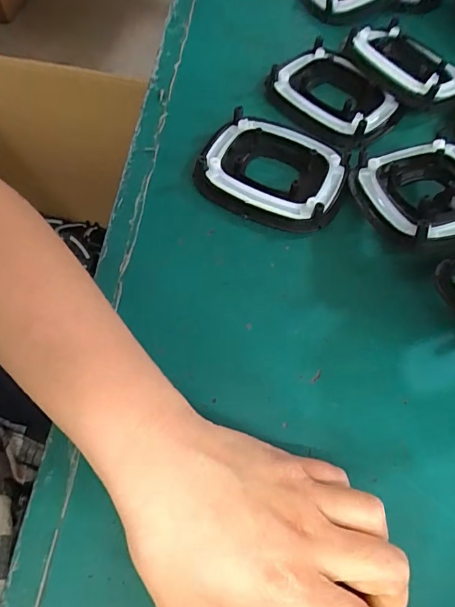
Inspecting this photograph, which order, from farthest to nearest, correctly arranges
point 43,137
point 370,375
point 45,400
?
1. point 43,137
2. point 370,375
3. point 45,400

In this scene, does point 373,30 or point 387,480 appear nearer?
point 387,480

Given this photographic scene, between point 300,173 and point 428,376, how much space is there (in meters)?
0.171

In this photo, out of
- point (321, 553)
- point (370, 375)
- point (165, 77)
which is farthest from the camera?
point (165, 77)

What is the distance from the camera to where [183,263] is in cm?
30.6

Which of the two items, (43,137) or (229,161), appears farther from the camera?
(43,137)

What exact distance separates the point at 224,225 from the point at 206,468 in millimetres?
179

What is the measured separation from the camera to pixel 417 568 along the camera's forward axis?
0.739 ft

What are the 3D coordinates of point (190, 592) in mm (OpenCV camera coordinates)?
(-15, 116, 180)

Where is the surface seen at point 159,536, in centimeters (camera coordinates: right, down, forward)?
(-2.8, 9.4, 18.3)

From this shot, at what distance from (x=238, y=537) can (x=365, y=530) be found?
0.194ft

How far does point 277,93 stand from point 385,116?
0.091 m

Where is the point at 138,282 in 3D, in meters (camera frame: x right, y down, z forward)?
(-0.059, -0.014, 0.296)

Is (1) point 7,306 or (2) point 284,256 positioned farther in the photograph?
(2) point 284,256

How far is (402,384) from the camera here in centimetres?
27.2

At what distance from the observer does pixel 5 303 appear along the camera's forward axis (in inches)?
8.86

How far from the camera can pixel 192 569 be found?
0.586ft

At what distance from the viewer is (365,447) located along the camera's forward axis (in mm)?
252

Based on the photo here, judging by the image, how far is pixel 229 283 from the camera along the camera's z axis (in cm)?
29.4

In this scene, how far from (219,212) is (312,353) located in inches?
4.83

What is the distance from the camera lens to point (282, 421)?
0.256 m

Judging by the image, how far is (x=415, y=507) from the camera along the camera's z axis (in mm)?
238

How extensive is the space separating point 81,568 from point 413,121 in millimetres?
392
